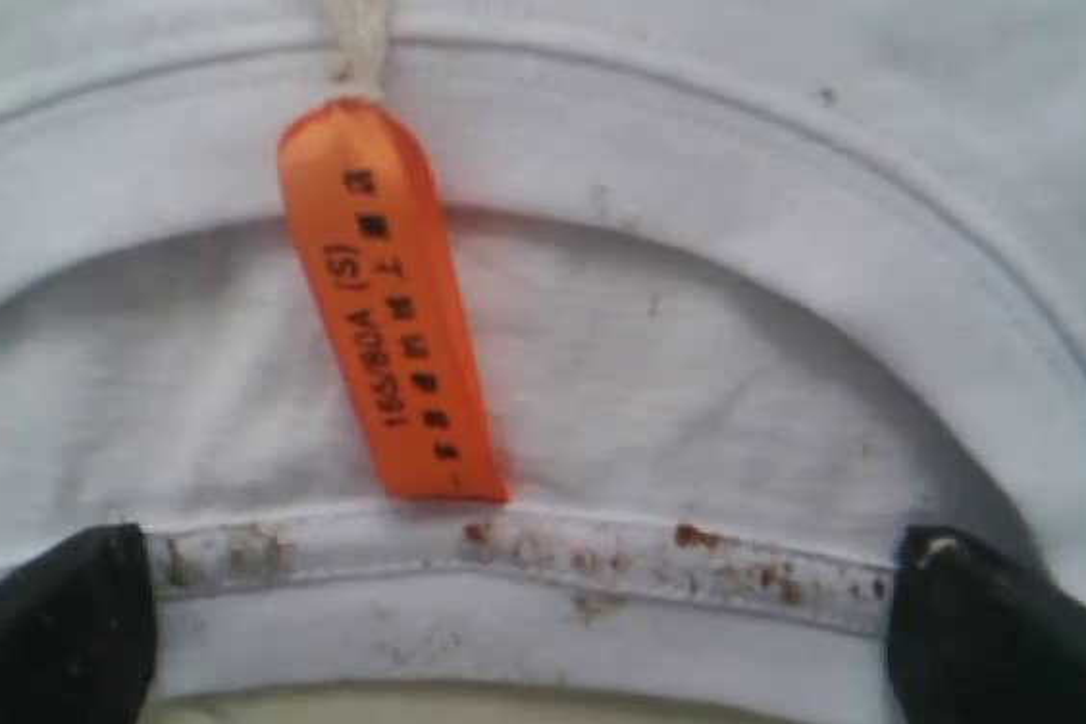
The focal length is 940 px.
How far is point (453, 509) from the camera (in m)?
0.112
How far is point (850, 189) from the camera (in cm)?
10.0
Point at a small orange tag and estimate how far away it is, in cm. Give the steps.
Location: (362, 210)
Edge pixels: (326, 324), (459, 291)
Span in the image = √((459 − 326)² + (324 − 291)²) = 137 px
True span ≈ 1.3 cm
Depth = focal length × true span ÷ span in the image = 940 × 1.3 ÷ 137 = 8.9 cm
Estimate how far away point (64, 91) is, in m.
0.098
